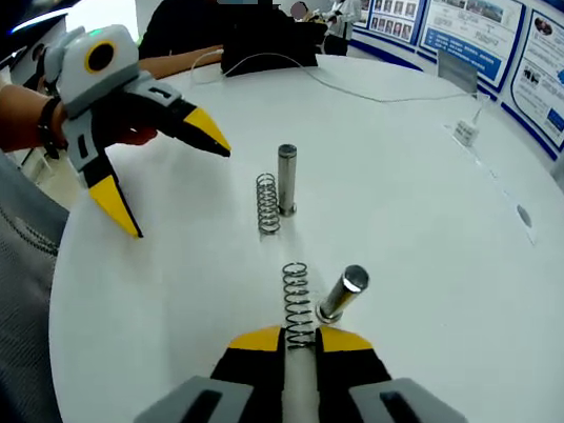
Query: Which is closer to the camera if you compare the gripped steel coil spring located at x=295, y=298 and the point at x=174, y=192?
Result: The nearer one is the gripped steel coil spring located at x=295, y=298.
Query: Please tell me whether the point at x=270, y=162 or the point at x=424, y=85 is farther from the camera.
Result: The point at x=424, y=85 is further.
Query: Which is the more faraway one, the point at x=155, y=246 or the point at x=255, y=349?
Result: Probably the point at x=155, y=246.
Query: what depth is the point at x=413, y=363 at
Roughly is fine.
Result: The point at x=413, y=363 sits about 0.10 m away.
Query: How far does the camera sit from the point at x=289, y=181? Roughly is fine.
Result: 0.15 m.
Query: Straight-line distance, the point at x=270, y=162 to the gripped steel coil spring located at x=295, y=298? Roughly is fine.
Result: roughly 0.13 m
